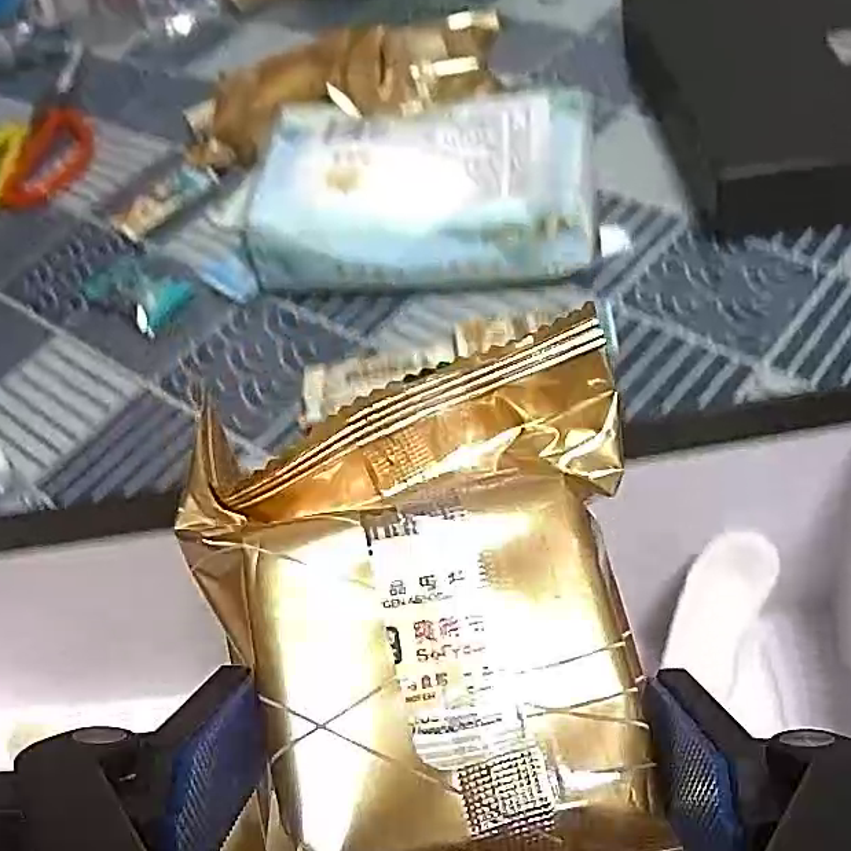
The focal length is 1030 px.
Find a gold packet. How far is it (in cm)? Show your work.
Position in the image: (411, 587)
Opposite edges: (252, 668), (619, 604)
Apparent size = √((619 - 252)² + (668 - 604)²) = 373 px
True size ≈ 4.9 cm
Depth = focal length × true size / apparent size = 1030 × 4.9 / 373 = 13.5 cm
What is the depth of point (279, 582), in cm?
13.5
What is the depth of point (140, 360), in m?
0.468
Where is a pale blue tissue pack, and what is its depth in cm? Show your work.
Position in the image: (465, 190)
Opposite edges: (248, 206), (592, 181)
Apparent size = √((592 - 248)² + (206 - 181)²) = 345 px
True size ≈ 15.3 cm
Depth = focal length × true size / apparent size = 1030 × 15.3 / 345 = 45.7 cm
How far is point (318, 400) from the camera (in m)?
0.425
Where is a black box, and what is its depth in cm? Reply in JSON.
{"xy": [809, 96], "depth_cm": 46.4}
